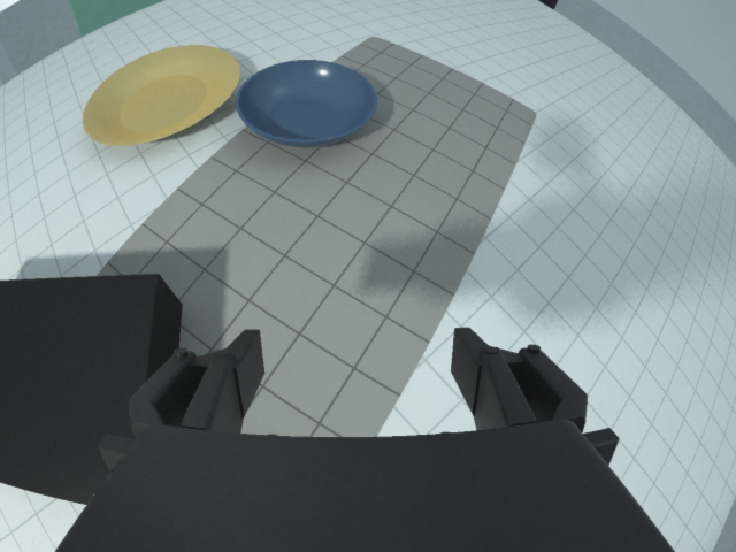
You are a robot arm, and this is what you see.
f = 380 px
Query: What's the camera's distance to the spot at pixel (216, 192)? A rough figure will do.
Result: Approximately 28 cm
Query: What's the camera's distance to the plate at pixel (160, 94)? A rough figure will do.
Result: Approximately 33 cm
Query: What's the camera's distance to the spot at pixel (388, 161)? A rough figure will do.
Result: Approximately 32 cm
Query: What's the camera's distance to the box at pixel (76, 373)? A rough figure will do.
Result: Approximately 16 cm
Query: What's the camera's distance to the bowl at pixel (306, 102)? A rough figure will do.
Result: Approximately 34 cm
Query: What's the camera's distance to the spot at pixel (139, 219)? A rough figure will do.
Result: Approximately 26 cm
